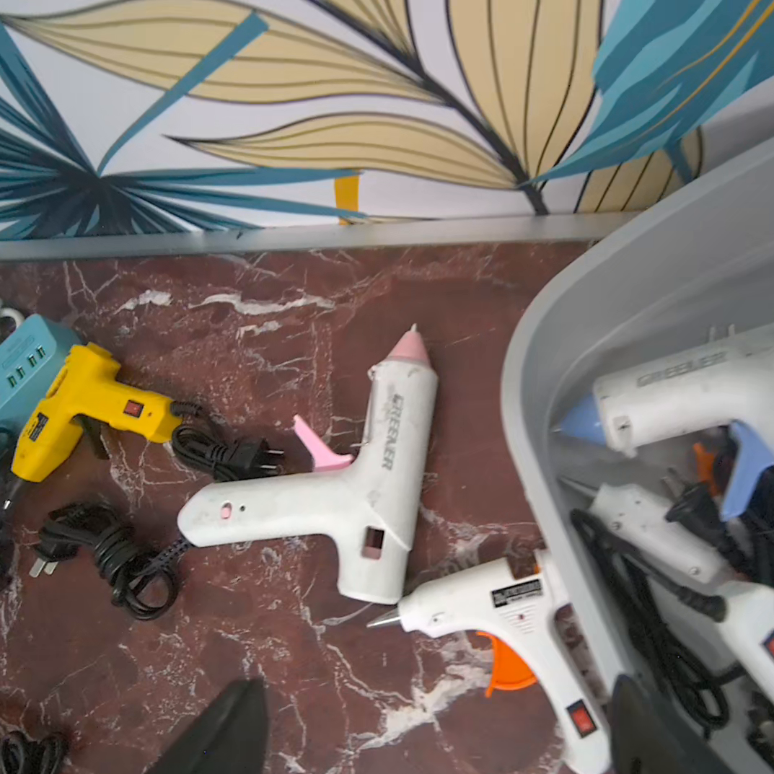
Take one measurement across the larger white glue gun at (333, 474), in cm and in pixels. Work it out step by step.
Real size ≈ 11.4 cm
Opposite edges: (295, 424), (406, 569)
Apparent size = √((406 - 295)² + (569 - 424)²) = 183 px
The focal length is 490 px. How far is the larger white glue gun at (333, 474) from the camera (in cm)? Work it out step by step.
Distance from the camera = focal length × real size / apparent size = 490 × 11.4 / 183 = 30.5 cm
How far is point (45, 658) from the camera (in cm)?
36.0
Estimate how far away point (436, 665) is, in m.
0.301
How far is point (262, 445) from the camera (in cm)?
34.2
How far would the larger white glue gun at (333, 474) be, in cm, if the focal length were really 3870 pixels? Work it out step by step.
Distance from the camera = focal length × real size / apparent size = 3870 × 11.4 / 183 = 241.1 cm
